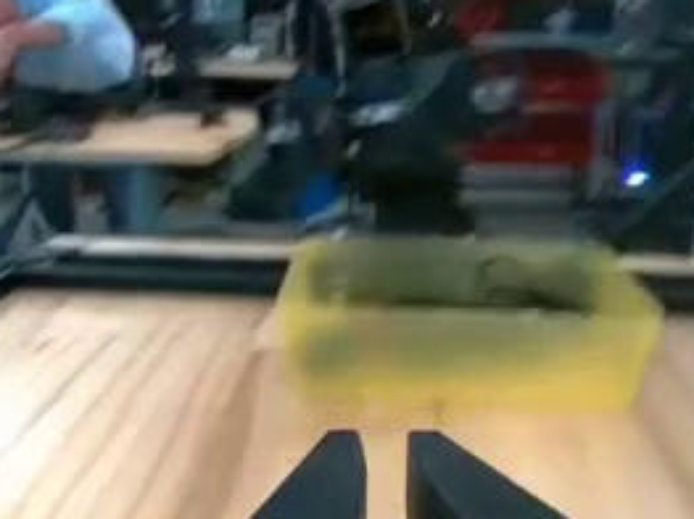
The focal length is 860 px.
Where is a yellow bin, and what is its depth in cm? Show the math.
Pixel: (468, 322)
Edge pixels: (280, 316), (657, 331)
Size in the image = √((657 - 280)² + (331 - 316)²) = 377 px
Real size ≈ 24.4 cm
Depth = focal length × real size / size in the image = 860 × 24.4 / 377 = 55.7 cm
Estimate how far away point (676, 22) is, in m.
4.095
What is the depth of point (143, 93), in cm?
258.8
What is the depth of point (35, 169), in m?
2.447
